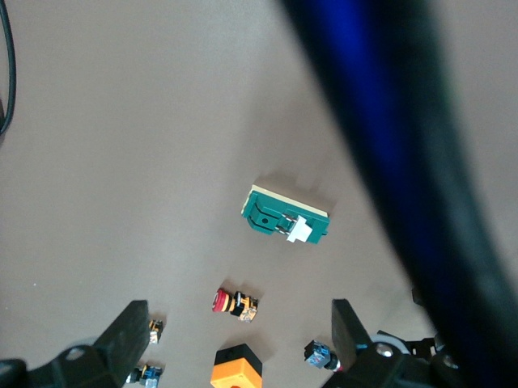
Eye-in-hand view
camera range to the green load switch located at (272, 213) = 41 centimeters
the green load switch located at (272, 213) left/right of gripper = right
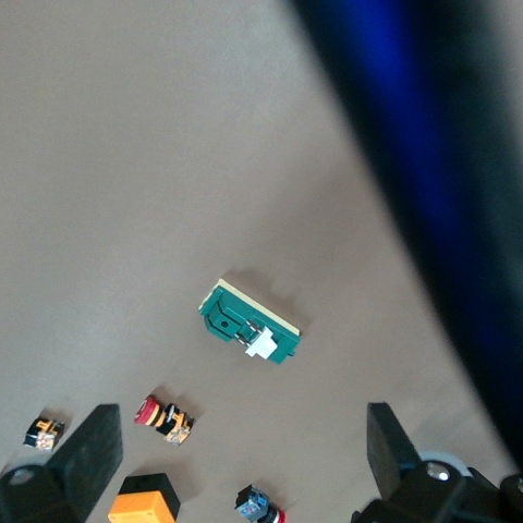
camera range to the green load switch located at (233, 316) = 47 centimeters
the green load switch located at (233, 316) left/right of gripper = left
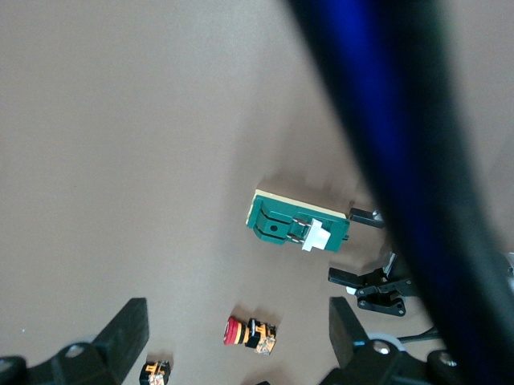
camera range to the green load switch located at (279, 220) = 35 centimeters
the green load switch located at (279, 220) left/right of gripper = right
